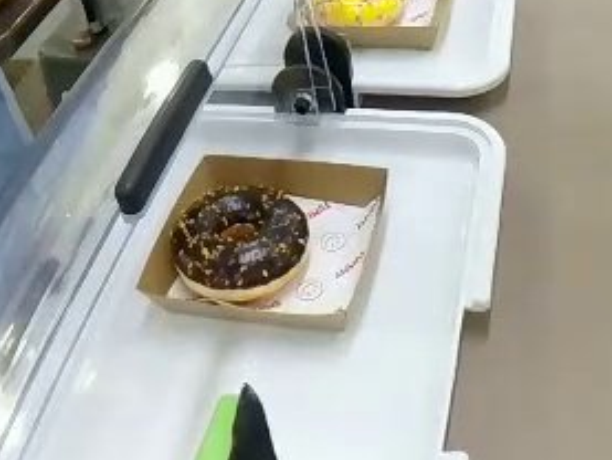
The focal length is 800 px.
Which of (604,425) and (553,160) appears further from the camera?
(553,160)

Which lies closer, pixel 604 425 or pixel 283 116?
pixel 604 425

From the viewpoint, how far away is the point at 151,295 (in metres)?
0.511

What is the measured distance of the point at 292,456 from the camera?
444mm

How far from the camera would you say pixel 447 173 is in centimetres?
57.4

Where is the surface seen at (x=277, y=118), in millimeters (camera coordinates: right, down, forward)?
(-23, -87, 627)

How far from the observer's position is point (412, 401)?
45.6cm

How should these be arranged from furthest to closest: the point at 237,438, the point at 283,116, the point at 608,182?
the point at 283,116
the point at 608,182
the point at 237,438

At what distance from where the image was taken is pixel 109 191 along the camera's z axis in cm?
33.4

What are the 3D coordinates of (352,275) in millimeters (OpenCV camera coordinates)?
(30, 30, 527)

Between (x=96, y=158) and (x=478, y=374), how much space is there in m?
0.259

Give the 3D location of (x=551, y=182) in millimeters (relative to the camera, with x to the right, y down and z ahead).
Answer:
(179, -34, 567)

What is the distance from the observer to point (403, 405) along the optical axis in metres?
0.456

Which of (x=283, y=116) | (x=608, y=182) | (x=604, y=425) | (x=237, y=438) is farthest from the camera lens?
(x=283, y=116)

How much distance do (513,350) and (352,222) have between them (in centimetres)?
14.9

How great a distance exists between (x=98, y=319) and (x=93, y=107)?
17.8cm

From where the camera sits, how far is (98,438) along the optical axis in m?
0.471

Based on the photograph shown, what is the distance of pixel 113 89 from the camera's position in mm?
418

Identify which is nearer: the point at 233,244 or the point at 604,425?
the point at 604,425

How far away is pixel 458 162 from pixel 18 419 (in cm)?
39.1

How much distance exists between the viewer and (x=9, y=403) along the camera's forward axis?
286mm

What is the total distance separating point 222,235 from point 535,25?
0.370m

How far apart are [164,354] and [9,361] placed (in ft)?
0.699
